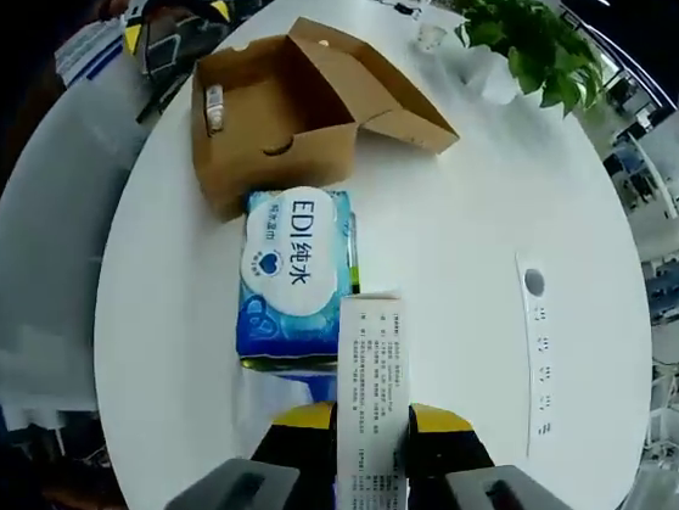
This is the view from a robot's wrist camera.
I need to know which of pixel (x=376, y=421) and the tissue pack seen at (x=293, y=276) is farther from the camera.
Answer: the tissue pack seen at (x=293, y=276)
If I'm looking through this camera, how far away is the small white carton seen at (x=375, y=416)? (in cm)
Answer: 7.7 cm
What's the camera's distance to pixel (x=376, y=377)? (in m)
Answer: 0.085 m
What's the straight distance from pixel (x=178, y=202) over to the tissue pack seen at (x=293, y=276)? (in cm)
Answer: 21.1 cm
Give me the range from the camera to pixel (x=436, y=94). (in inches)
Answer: 15.9 in
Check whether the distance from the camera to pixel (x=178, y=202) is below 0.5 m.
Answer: yes
